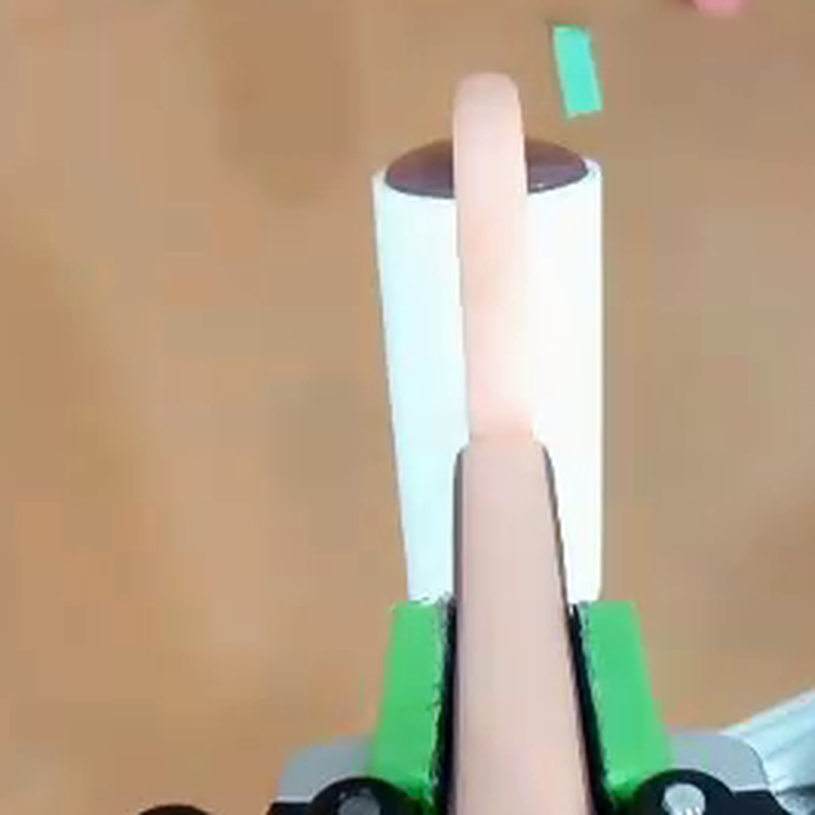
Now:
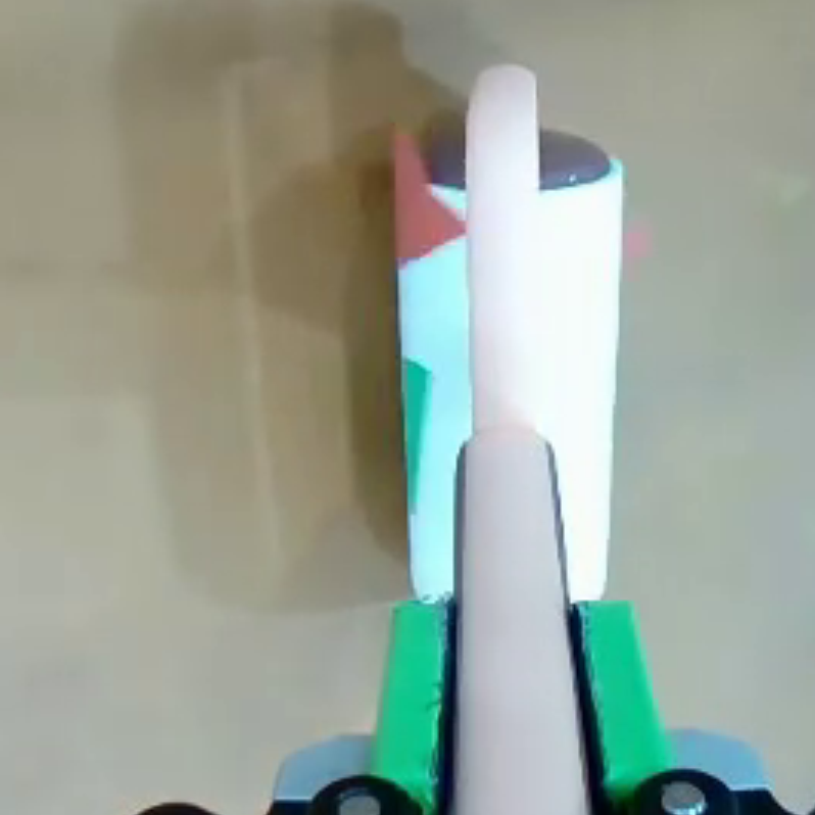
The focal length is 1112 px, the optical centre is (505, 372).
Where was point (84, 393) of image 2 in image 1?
[446, 30]
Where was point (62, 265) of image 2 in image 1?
out of view
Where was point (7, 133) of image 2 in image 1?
out of view
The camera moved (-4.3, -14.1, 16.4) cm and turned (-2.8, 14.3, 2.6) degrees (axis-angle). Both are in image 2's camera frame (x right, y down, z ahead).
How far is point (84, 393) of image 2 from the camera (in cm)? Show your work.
In image 1: (446, 30)
Lens distortion: too large to triangulate
Estimated depth ≈ 19.7 cm
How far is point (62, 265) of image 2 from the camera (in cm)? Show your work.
In image 1: out of view, so can't triangulate
Estimated depth ≈ 18.7 cm
